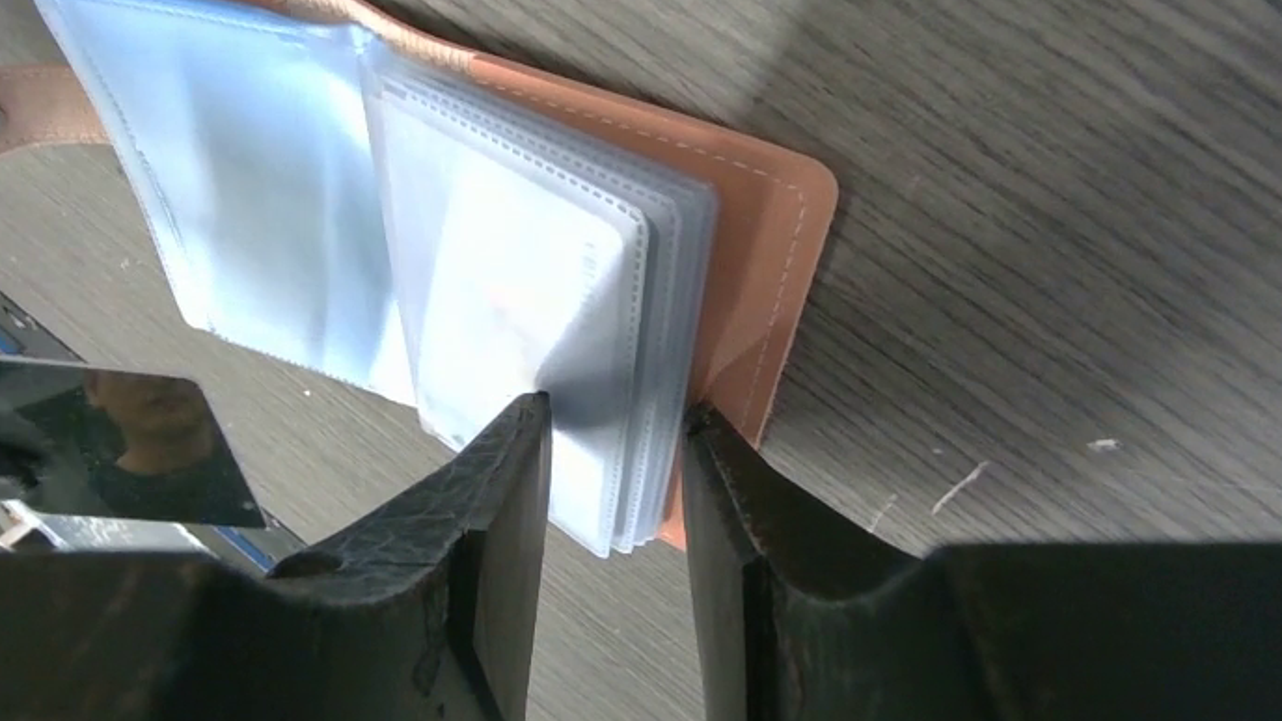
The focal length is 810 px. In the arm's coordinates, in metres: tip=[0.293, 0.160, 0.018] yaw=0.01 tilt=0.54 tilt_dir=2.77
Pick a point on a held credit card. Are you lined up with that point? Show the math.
Held credit card: at (129, 448)
Going straight down, the gripper lands at: (613, 415)
Gap right in the picture ≈ -0.085 m
Gap up in the picture ≈ -0.011 m
Picture right, in the arm's axes = (cos(yaw), sin(yaw)) = (cos(0.01), sin(0.01)) = (1.000, 0.010)
Picture up, in the arm's axes = (-sin(yaw), cos(yaw)) = (-0.010, 1.000)
Move = gap right * picture right + gap up * picture up = -0.085 * (1.000, 0.010) + (-0.011) * (-0.010, 1.000) = (-0.085, -0.012) m
Target = tip + move = (0.293, 0.160) + (-0.085, -0.012) = (0.208, 0.148) m
Length of the move = sqrt((-0.085)^2 + (-0.012)^2) = 0.086 m
Lined up (within 0.02 m)? 0.086 >= 0.02, so no
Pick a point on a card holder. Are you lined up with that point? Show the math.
Card holder: at (781, 233)
Going straight down, the gripper lands at: (613, 415)
Gap right in the picture ≈ 0.024 m
Gap up in the picture ≈ 0.044 m
Picture right, in the arm's axes = (cos(yaw), sin(yaw)) = (cos(0.01), sin(0.01)) = (1.000, 0.010)
Picture up, in the arm's axes = (-sin(yaw), cos(yaw)) = (-0.010, 1.000)
Move = gap right * picture right + gap up * picture up = 0.024 * (1.000, 0.010) + 0.044 * (-0.010, 1.000) = (0.024, 0.044) m
Target = tip + move = (0.293, 0.160) + (0.024, 0.044) = (0.317, 0.204) m
Length of the move = sqrt(0.024^2 + 0.044^2) = 0.050 m
Lined up (within 0.02 m)? 0.050 >= 0.02, so no
